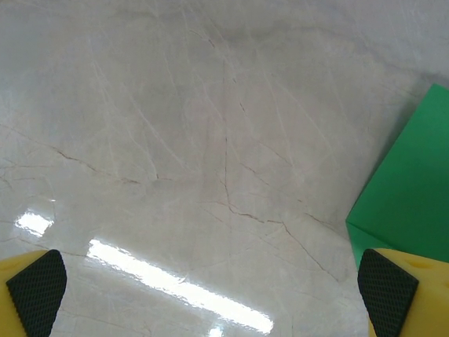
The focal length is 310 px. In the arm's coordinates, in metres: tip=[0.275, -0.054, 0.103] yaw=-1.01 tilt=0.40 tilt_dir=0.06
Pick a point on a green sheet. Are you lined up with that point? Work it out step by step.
Green sheet: pixel (409, 209)
Spot straight below the gripper: (179, 195)
Offset right in the image ≈ 0.150 m
Offset up in the image ≈ -0.017 m
Image right, in the arm's axes = (cos(yaw), sin(yaw)) = (cos(-1.01), sin(-1.01)) = (0.532, -0.847)
Image up, in the arm's axes = (-sin(yaw), cos(yaw)) = (0.847, 0.532)
Move = offset right × image right + offset up × image up = 0.150 × (0.532, -0.847) + (-0.017) × (0.847, 0.532) = (0.065, -0.136) m
Target = tip + move = (0.275, -0.054) + (0.065, -0.136) = (0.340, -0.190) m
Length of the move = √(0.065² + (-0.136)²) = 0.151 m
Lined up (within 0.02 m)? 0.151 ≥ 0.02, so no
